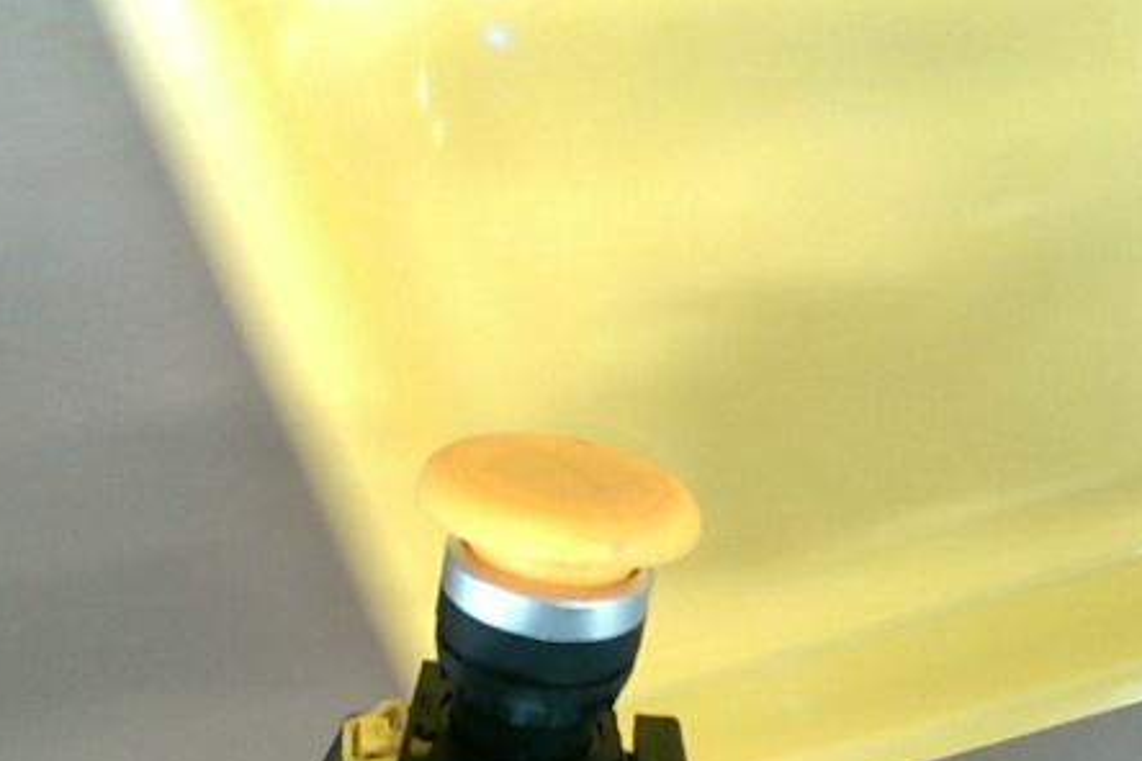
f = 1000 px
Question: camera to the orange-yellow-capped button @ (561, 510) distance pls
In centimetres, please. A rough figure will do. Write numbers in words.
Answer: Thirteen centimetres

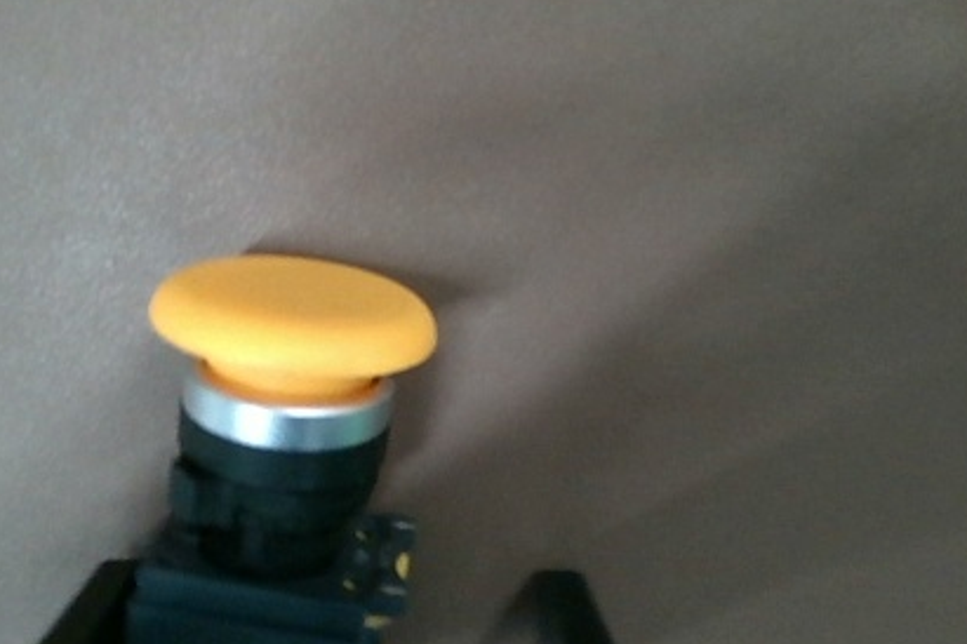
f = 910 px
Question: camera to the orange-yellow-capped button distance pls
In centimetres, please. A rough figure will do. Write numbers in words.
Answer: Eleven centimetres

